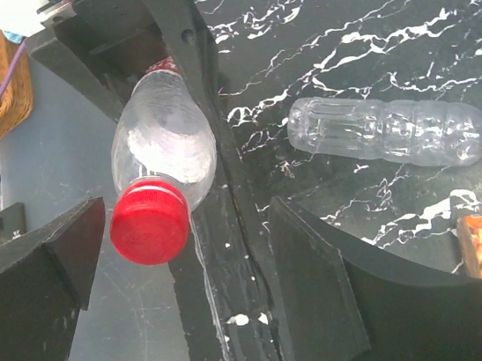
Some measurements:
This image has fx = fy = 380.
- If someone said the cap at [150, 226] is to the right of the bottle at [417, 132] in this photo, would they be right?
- no
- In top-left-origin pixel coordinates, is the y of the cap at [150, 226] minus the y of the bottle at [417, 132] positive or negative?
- positive
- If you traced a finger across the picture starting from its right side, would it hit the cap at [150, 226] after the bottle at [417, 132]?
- yes
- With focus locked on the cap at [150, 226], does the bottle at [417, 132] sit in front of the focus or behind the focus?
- behind the focus
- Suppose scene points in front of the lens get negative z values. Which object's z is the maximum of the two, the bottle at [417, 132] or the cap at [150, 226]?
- the cap
